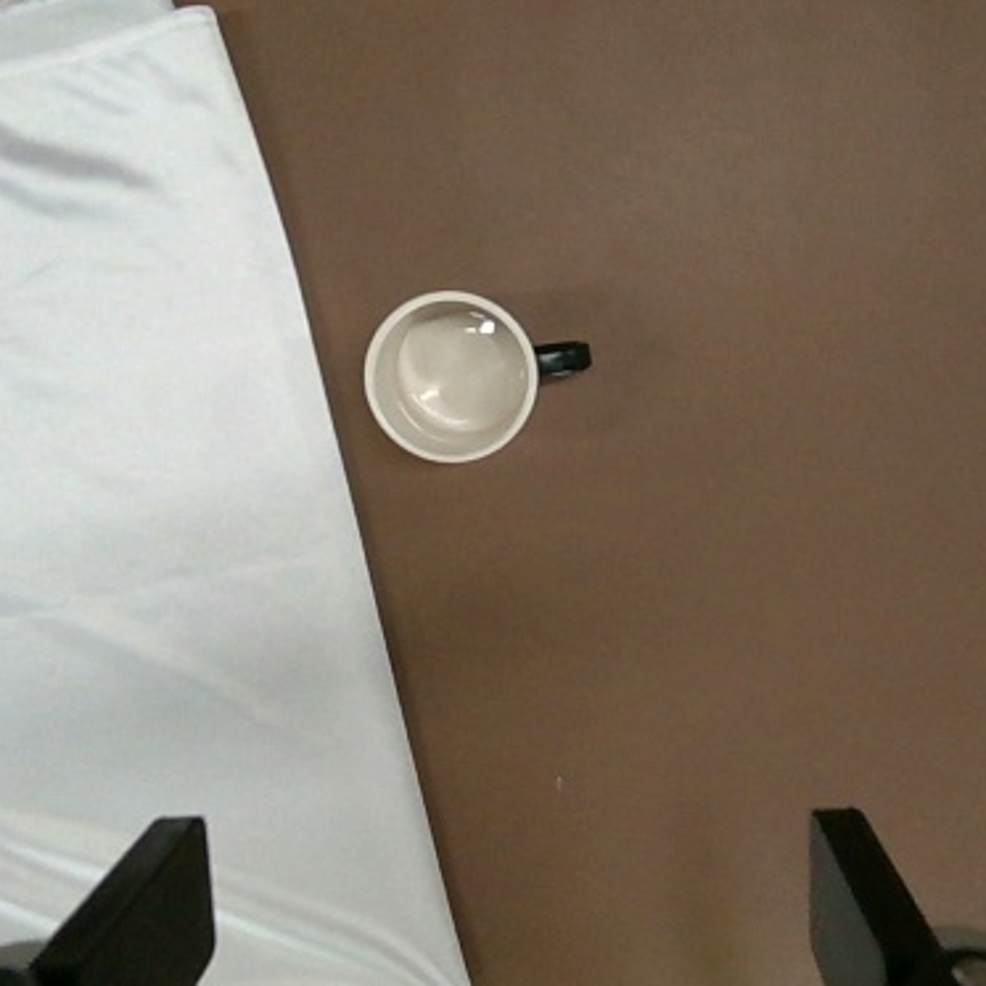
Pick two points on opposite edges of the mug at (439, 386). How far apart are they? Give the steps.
Actual span: about 10.4 cm
Edge pixels: (389, 434), (512, 318)
Span in the image = sqrt((512 - 389)^2 + (434 - 318)^2) = 169 px
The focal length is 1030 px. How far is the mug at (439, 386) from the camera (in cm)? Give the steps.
Distance = focal length * actual span / span in the image = 1030 * 10.4 / 169 = 63.4 cm
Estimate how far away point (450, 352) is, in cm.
65.1
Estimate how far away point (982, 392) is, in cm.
66.1
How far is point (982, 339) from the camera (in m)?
0.66
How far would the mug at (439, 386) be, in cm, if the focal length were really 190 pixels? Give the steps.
Distance = focal length * actual span / span in the image = 190 * 10.4 / 169 = 11.7 cm
